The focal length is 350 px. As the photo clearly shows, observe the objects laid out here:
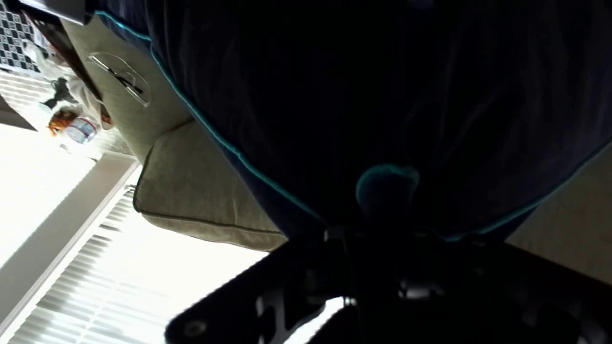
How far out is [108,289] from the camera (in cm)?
103.3

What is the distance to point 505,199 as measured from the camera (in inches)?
6.64

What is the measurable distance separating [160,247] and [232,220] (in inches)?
17.17

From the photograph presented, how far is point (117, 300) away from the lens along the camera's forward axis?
1.02 meters

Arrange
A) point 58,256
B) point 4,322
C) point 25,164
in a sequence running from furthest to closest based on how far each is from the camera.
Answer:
point 25,164
point 58,256
point 4,322

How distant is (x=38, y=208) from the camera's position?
3.896ft

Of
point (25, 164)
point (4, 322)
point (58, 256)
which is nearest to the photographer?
point (4, 322)

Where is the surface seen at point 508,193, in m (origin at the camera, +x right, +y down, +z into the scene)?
(0.097, 0.009, 0.170)

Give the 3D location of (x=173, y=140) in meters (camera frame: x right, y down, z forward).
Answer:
(-0.314, -0.080, 0.819)

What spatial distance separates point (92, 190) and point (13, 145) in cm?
40.7

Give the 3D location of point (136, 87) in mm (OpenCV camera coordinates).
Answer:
(-365, -186, 748)

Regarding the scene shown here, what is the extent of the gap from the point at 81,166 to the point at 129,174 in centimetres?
21.4

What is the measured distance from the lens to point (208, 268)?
104.4 centimetres

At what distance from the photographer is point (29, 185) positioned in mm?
1230

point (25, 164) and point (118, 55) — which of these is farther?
point (25, 164)

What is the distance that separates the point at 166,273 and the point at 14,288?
0.42 meters

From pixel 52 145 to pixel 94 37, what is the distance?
32.68 inches

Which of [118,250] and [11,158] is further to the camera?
[11,158]

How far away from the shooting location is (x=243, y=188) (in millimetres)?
773

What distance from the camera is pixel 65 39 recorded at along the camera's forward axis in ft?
2.55

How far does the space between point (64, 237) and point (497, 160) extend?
127.4cm

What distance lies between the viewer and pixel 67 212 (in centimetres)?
114.3

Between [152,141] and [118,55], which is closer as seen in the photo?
[118,55]
